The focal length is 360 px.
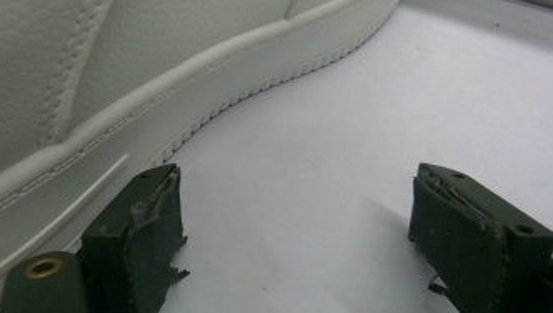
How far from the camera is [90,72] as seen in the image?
85 mm

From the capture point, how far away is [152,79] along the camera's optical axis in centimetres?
10.2

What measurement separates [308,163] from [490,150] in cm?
6.5

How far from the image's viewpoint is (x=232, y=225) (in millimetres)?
109

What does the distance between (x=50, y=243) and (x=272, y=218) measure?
0.06 meters

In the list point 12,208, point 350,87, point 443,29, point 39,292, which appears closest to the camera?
point 39,292

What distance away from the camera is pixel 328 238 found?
10.7cm

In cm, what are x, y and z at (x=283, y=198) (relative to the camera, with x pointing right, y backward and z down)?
(0.2, -11.6, 1.4)

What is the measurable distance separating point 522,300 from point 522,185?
0.07 metres

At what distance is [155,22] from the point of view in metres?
0.09

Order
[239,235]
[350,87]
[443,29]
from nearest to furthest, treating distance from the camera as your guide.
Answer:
[239,235] < [350,87] < [443,29]

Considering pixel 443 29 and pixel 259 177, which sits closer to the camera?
pixel 259 177

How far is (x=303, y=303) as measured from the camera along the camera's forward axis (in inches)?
3.72

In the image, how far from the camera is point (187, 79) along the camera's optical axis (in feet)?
0.36

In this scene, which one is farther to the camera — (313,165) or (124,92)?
(313,165)

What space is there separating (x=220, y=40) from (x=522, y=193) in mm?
109

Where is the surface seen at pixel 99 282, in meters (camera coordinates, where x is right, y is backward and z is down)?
(-0.030, -0.060, 0.021)

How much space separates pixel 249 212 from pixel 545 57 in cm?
15.3

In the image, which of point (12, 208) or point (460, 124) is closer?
point (12, 208)

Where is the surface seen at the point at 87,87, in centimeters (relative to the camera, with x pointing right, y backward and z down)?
(-4.5, -8.6, -1.7)

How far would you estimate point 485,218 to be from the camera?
0.218ft

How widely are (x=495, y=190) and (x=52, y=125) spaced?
13.0cm

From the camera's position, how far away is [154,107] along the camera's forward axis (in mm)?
106
